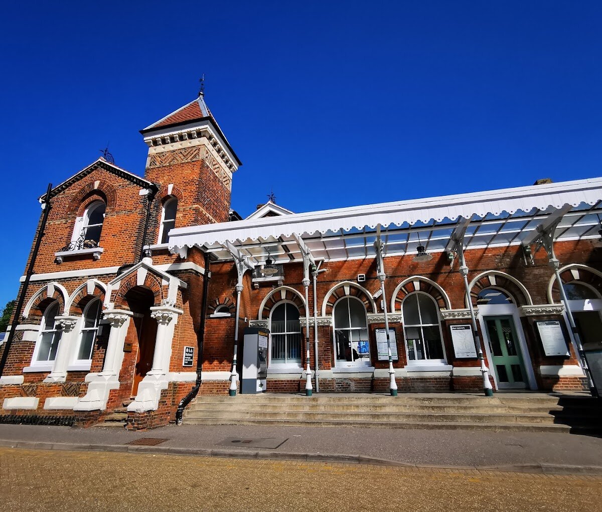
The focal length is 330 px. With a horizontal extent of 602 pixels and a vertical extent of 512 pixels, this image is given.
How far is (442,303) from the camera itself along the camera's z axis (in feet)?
37.2

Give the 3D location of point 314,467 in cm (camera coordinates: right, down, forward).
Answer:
(21, 326, 505)

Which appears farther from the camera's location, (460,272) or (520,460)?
(460,272)

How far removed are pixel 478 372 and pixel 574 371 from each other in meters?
2.63

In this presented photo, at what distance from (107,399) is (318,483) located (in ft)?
25.3

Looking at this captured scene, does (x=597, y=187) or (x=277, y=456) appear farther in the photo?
(x=597, y=187)

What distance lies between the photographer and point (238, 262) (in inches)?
444

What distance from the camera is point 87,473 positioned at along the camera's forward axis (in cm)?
493

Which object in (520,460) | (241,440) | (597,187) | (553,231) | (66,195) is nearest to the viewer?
(520,460)

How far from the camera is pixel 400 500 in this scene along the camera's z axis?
375cm

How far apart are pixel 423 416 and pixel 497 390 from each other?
172 inches

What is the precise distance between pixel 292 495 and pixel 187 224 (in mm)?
10000

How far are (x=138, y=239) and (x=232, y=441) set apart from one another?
27.1 feet

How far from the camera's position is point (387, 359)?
36.0ft

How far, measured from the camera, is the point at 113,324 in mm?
9992

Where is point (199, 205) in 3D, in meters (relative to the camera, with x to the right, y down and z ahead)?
(-3.87, -1.92, 12.45)

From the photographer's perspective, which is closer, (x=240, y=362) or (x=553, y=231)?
(x=553, y=231)

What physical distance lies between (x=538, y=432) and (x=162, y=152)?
50.1 ft

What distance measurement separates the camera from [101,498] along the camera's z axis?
12.9ft

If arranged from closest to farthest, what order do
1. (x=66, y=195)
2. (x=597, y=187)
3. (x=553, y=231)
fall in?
(x=597, y=187) → (x=553, y=231) → (x=66, y=195)

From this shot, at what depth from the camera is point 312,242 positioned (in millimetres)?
11258

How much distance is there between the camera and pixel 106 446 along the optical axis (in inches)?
256

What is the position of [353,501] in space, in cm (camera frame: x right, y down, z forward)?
(61, 281, 373)
